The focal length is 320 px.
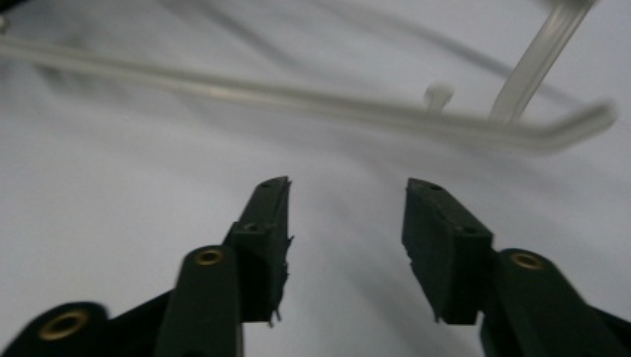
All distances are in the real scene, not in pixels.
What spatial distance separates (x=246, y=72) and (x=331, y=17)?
75 mm

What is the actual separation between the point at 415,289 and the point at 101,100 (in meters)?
0.23

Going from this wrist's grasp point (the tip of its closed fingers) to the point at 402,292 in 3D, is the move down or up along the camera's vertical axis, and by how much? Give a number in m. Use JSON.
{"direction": "down", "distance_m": 0.043}

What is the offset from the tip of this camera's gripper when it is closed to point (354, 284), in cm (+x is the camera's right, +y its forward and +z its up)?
(0.9, 3.2, -4.1)

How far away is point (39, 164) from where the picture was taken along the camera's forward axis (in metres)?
0.20

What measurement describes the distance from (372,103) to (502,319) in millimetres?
148

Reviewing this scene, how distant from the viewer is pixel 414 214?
0.09 meters

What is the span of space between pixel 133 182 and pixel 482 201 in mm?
187

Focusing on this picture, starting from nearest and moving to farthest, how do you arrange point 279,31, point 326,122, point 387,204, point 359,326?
point 359,326 < point 387,204 < point 326,122 < point 279,31

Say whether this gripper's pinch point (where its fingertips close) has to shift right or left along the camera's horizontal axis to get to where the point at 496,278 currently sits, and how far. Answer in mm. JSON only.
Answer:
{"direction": "right", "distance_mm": 28}

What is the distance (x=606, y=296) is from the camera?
13.0cm

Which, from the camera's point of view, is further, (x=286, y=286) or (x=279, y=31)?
(x=279, y=31)

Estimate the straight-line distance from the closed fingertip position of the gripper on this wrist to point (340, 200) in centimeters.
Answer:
5.2

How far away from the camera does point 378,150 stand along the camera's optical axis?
176 mm

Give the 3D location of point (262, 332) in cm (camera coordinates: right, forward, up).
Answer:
(-2.3, 13.9, -6.7)

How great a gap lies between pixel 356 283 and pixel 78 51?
26.5 cm

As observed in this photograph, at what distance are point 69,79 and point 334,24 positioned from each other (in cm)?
19.4

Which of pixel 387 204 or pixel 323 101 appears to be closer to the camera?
pixel 387 204

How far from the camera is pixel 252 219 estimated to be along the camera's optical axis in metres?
0.08

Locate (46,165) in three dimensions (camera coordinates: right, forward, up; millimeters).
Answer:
(-163, 195, 7)

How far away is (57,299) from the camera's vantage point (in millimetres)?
156

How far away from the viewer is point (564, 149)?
0.539 feet

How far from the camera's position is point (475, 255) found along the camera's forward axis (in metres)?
0.07

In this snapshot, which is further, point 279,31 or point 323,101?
point 279,31

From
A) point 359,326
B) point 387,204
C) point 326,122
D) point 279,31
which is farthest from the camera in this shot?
point 279,31

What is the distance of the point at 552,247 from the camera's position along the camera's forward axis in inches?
5.59

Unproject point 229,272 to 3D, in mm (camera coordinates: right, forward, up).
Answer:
(-17, 63, -19)
